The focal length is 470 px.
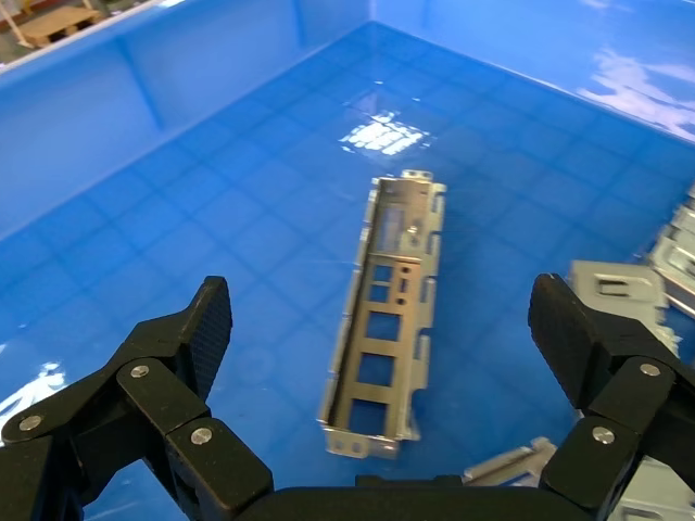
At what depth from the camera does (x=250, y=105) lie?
12.66 inches

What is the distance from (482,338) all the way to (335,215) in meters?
0.101

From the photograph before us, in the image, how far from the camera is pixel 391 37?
36.1 cm

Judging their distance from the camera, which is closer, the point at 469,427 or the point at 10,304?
the point at 469,427

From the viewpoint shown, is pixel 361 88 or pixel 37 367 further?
pixel 361 88

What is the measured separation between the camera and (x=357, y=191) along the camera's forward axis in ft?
0.866

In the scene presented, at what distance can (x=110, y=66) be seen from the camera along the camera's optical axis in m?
0.262

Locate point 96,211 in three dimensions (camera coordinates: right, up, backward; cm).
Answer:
(-14.4, 2.8, -27.2)

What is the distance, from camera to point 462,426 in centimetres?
18.1

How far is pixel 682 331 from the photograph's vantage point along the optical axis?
7.61 inches

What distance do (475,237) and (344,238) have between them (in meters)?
0.066

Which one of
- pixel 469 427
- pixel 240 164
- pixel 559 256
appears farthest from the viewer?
pixel 240 164

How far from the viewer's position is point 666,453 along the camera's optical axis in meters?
0.101

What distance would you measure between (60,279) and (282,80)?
0.642 feet

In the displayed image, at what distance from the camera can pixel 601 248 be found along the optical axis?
0.743 ft

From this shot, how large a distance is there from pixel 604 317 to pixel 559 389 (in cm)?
7.2

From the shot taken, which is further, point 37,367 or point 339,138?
point 339,138

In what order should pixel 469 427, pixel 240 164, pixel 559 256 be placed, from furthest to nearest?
1. pixel 240 164
2. pixel 559 256
3. pixel 469 427

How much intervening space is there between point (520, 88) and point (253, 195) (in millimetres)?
187

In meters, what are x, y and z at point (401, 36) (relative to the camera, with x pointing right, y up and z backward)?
(0.041, 0.172, -0.362)

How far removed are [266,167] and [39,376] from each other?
15.7 centimetres

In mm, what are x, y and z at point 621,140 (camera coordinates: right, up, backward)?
(158, 69, -270)

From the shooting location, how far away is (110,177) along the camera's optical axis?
0.288 m
